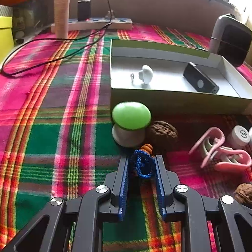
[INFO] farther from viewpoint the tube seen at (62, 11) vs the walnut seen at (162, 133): The tube
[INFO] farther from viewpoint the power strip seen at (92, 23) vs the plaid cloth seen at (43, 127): The power strip
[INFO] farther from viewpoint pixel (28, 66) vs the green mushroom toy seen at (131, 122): Pixel (28, 66)
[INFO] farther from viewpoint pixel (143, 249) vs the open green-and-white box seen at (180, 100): The open green-and-white box seen at (180, 100)
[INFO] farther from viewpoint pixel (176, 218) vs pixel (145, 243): Pixel (145, 243)
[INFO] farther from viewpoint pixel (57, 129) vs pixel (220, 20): Pixel (220, 20)
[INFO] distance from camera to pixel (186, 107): 164mm
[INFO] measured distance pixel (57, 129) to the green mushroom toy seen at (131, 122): 81mm
